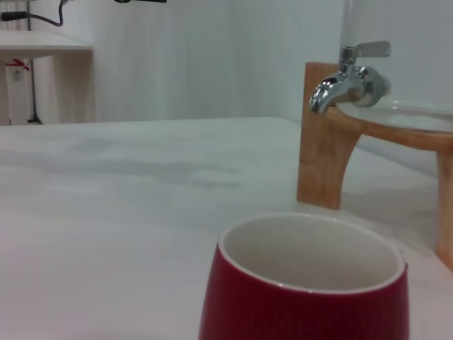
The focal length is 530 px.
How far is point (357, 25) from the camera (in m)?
0.443
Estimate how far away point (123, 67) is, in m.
1.884
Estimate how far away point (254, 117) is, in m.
1.080
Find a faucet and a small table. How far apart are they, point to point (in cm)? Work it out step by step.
Faucet: pixel (348, 81), depth ≈ 42.5 cm
Small table: pixel (22, 43), depth ≈ 226.3 cm
Offset across the image ≈ 104.8 cm
Depth offset = 226.3 - 42.5 = 183.8 cm
Distance = √(offset across the image² + depth offset²) = √(104.8² + 183.8²) = 211.6 cm
